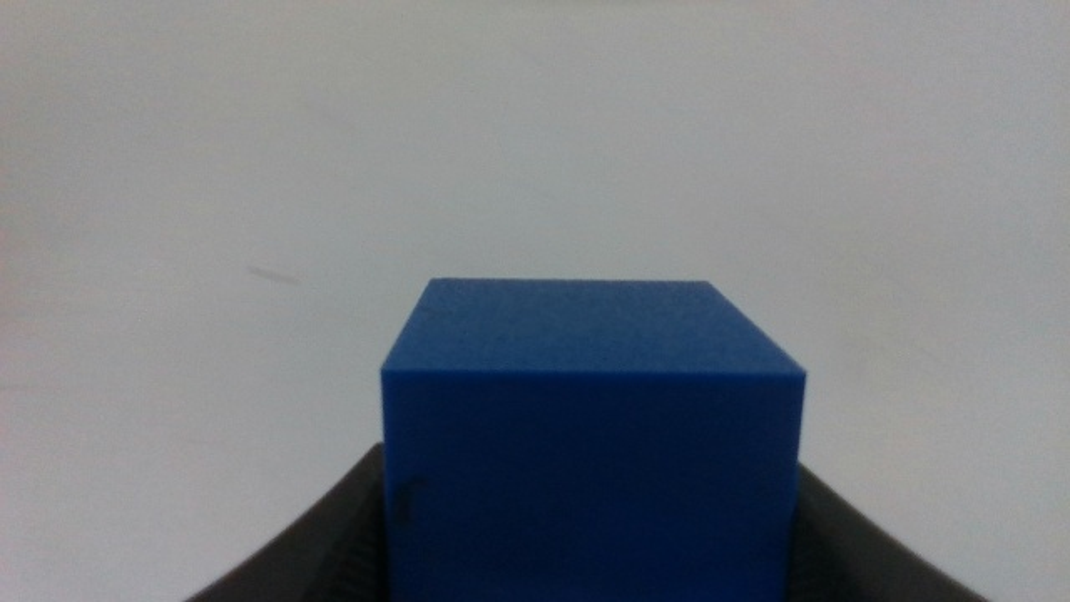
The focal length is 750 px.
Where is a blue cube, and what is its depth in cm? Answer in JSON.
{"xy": [592, 400], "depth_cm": 9.0}
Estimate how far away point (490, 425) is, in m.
0.090
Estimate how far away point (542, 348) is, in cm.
10.0
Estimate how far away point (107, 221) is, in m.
0.264
